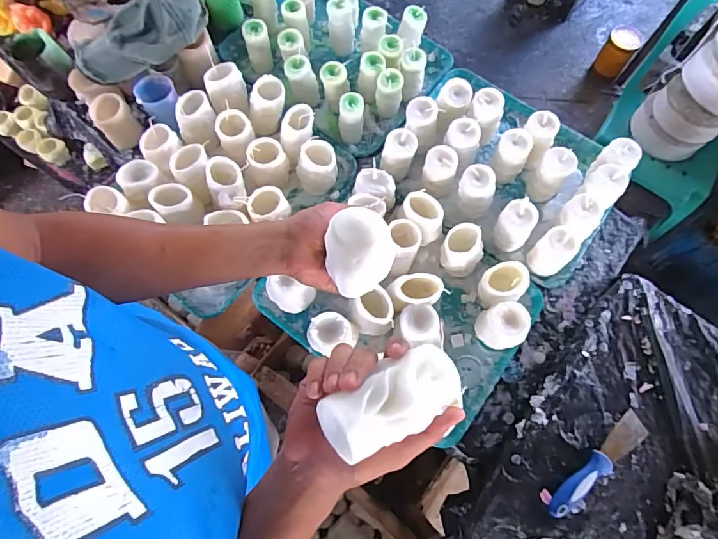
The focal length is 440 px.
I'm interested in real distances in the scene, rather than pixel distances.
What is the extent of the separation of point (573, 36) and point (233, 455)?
7.108 feet

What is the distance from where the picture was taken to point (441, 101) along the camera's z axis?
830 mm

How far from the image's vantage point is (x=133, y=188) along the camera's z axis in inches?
29.87

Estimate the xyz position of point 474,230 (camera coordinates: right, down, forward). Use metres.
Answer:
(0.197, -0.067, 0.736)

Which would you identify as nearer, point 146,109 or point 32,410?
point 32,410

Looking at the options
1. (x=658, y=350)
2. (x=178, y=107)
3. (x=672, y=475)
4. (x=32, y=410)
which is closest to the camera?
(x=32, y=410)

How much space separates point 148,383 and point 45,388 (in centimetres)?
8.7

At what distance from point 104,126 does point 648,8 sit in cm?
234.8

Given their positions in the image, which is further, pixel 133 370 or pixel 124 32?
pixel 124 32

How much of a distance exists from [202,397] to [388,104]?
69.2cm

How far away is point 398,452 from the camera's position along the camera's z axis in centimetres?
34.2

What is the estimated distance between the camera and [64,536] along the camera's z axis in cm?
23.7

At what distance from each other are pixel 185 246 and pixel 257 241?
0.241 feet

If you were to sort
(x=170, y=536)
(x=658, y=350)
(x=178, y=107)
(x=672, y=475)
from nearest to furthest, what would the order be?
(x=170, y=536)
(x=672, y=475)
(x=658, y=350)
(x=178, y=107)

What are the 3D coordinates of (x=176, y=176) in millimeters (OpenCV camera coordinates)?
(-319, -163, 767)

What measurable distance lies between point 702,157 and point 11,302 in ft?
5.21

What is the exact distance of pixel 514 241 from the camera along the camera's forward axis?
76.6cm

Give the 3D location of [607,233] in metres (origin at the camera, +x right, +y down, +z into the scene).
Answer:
(0.487, -0.071, 0.843)

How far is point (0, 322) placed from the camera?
257 mm

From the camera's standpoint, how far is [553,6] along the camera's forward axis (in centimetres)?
191.2

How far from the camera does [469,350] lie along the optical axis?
76.6 centimetres

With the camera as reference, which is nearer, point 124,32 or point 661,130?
point 124,32

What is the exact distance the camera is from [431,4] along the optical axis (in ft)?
6.39
